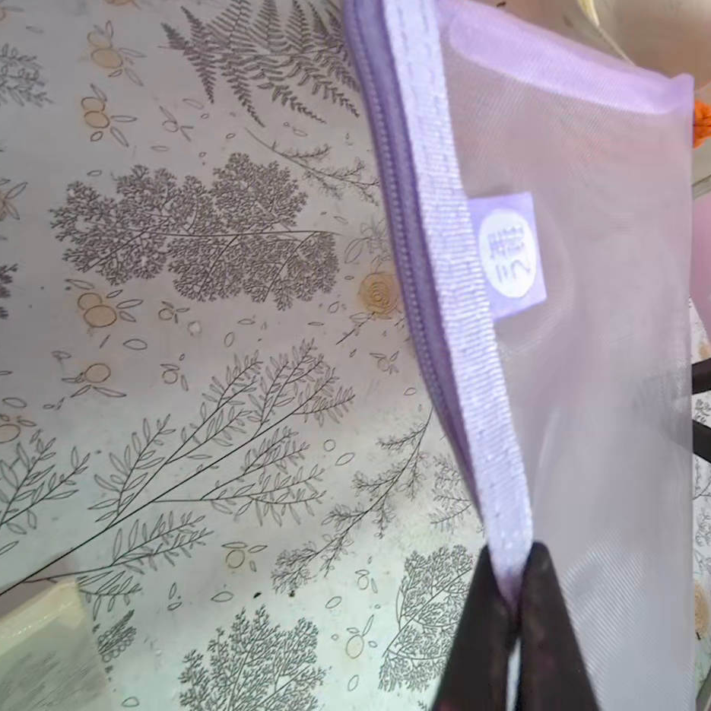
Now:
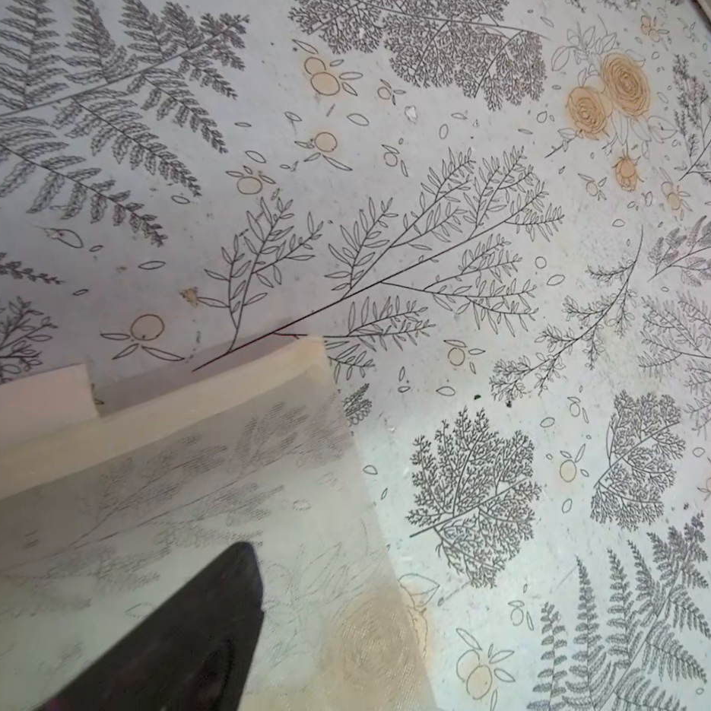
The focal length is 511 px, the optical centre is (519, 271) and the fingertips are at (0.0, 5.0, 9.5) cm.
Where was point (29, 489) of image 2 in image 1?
out of view
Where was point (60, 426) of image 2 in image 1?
out of view
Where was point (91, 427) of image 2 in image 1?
out of view
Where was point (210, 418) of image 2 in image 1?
out of view
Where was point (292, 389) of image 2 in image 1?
[38, 640]
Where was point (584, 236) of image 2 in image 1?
[375, 410]
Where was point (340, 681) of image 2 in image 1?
out of view
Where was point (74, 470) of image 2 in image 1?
out of view
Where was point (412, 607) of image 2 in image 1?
out of view
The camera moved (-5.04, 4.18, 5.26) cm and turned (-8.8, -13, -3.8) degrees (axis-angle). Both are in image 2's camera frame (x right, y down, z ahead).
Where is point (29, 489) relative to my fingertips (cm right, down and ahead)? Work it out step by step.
Same point in image 1: out of view, so can't triangulate
Depth by eye ≈ 13.4 cm
Right of the camera ≈ -12.9 cm
Down from the camera ≈ 5.3 cm
Offset = (right, down, depth) − fingertips = (-12.9, 5.3, 13.4) − (0.0, 5.0, 9.5) = (-12.9, 0.3, 3.9) cm
If I closed now, would that point be between the fingertips? no
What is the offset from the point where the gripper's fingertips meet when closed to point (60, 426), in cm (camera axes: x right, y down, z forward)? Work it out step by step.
Same point in image 1: out of view, so can't triangulate
Depth by eye ≈ 14.0 cm
Right of the camera ≈ -12.6 cm
Down from the camera ≈ 4.0 cm
Offset = (right, down, depth) − fingertips = (-12.6, 4.0, 14.0) − (0.0, 5.0, 9.5) = (-12.6, -1.0, 4.5) cm
If I closed now, would that point be between the fingertips? no
